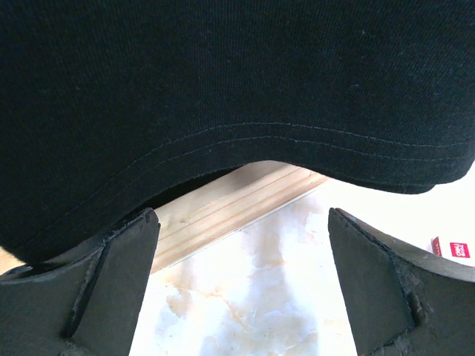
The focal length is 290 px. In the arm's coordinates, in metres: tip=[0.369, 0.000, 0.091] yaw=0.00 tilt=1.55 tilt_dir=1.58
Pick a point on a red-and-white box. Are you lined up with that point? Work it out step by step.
Red-and-white box: at (459, 251)
Spot straight below the gripper: (257, 272)
Offset right in the image ≈ 0.134 m
Offset up in the image ≈ 0.004 m
Image right, in the arm's axes = (cos(yaw), sin(yaw)) = (cos(0.00), sin(0.00)) = (1.000, 0.000)
Image up, in the arm's axes = (-sin(yaw), cos(yaw)) = (0.000, 1.000)
Move = offset right · image right + offset up · image up = 0.134 · (1.000, 0.000) + 0.004 · (0.000, 1.000) = (0.134, 0.004) m
New position = tip + move = (0.369, 0.000) + (0.134, 0.004) = (0.503, 0.004) m
Distance to move = √(0.134² + 0.004²) = 0.134 m
Lined up (within 0.02 m)? 0.134 ≥ 0.02, so no
